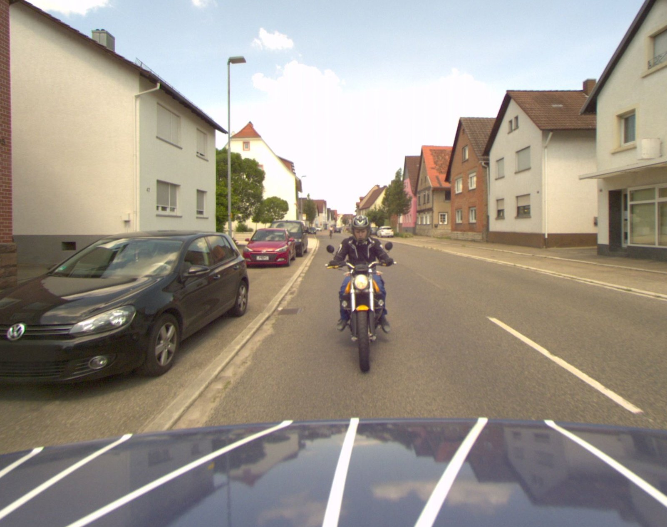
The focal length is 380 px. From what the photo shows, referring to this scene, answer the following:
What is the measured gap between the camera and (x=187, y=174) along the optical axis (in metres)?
17.5

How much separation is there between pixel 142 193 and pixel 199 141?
6371 mm

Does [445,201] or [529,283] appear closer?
[529,283]

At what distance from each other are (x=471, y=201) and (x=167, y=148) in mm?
23045

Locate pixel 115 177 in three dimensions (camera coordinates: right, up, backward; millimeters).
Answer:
(-7587, 3064, -13533)

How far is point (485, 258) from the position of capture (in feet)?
55.9

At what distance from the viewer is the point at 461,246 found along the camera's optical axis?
2591 centimetres

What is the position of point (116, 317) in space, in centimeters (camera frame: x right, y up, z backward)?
(-204, -49, -378)

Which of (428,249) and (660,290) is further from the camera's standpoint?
(428,249)

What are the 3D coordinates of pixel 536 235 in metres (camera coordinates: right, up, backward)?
(11.06, 1.56, -19.89)

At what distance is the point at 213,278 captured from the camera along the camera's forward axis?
5.68m

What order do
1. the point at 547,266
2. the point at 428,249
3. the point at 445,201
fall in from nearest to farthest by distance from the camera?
the point at 547,266, the point at 428,249, the point at 445,201

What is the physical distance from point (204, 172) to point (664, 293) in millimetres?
18722

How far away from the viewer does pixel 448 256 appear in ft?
63.2

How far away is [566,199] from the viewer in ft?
62.3

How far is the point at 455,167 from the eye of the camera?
1330 inches

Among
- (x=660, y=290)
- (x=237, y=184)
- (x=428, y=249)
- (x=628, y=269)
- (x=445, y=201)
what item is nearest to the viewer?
(x=660, y=290)

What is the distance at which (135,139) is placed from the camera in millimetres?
13321

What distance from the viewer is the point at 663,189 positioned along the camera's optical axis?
11.4 metres

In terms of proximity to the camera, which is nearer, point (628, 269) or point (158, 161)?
point (628, 269)

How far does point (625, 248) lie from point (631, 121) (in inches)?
187

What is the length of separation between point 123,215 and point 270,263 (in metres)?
5.39

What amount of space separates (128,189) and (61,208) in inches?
93.3
